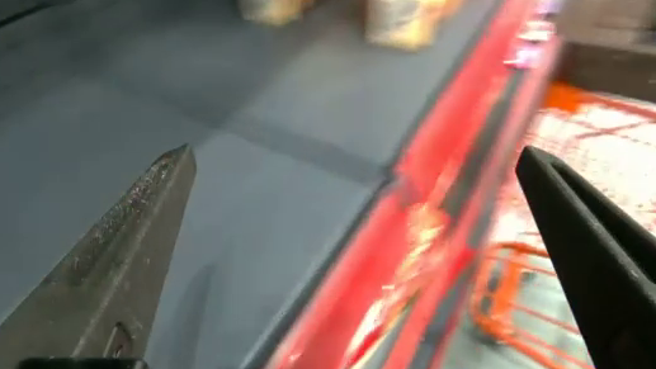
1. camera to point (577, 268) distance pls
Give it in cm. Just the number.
9.5
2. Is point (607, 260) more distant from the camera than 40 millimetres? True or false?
true
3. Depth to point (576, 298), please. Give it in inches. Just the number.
3.8
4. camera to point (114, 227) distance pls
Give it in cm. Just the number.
9.1
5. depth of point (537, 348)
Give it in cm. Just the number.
99.6
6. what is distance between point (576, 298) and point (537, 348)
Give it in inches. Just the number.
42.1
